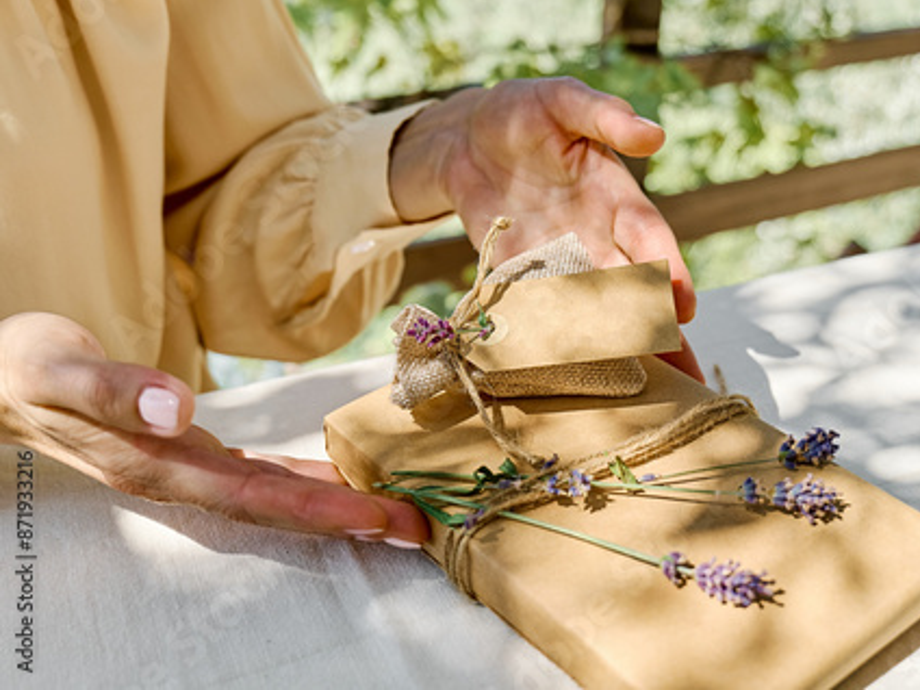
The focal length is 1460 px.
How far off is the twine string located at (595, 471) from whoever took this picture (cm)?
56.7 cm

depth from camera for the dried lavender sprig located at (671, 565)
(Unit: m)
0.520 m

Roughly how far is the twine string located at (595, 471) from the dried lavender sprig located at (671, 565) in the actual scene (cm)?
6.0 cm

